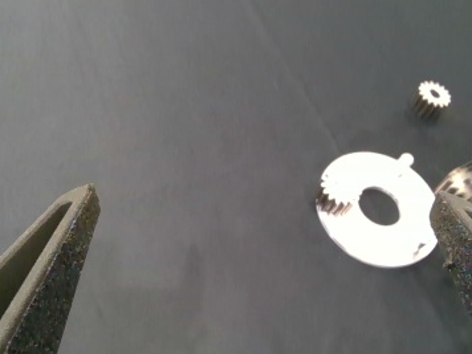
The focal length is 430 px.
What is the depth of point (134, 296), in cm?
38.2
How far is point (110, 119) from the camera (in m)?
0.473
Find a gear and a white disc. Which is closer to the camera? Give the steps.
Gear: pixel (434, 96), depth ≈ 55.0 cm
White disc: pixel (390, 247), depth ≈ 44.1 cm
Depths: 44.1 < 55.0
Answer: white disc
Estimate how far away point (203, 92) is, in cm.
51.4
